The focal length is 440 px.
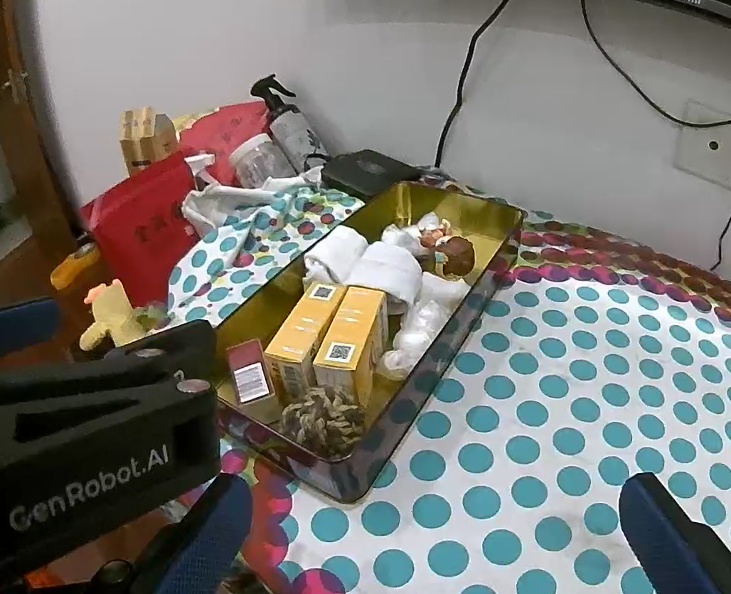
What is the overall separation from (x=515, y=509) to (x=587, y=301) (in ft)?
0.776

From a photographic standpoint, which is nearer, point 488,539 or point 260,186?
point 488,539

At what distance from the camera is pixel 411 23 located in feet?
1.644

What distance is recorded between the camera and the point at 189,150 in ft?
2.236

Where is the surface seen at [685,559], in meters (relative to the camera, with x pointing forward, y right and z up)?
(0.058, 0.062, -0.051)

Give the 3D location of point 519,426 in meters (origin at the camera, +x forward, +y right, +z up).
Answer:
(0.292, 0.110, -0.093)

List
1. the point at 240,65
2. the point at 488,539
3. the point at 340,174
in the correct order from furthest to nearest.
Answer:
the point at 240,65 → the point at 340,174 → the point at 488,539

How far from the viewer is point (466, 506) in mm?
249

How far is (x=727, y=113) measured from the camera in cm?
32.0

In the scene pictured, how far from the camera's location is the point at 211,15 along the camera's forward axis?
2.231ft

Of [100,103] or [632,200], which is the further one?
[100,103]

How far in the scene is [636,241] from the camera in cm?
47.3

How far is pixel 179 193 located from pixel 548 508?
561 millimetres

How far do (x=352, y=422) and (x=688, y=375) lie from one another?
0.971 feet

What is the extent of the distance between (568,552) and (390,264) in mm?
243

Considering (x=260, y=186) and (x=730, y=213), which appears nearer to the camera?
(x=730, y=213)

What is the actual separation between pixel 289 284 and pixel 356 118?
0.371m

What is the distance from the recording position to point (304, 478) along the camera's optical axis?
0.264 metres

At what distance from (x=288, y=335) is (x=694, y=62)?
0.484 meters

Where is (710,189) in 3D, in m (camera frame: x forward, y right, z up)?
(0.378, 0.386, 0.140)

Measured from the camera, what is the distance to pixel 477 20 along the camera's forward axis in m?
0.449

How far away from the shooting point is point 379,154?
25.12 inches

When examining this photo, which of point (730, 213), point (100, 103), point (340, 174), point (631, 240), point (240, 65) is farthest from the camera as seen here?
point (100, 103)
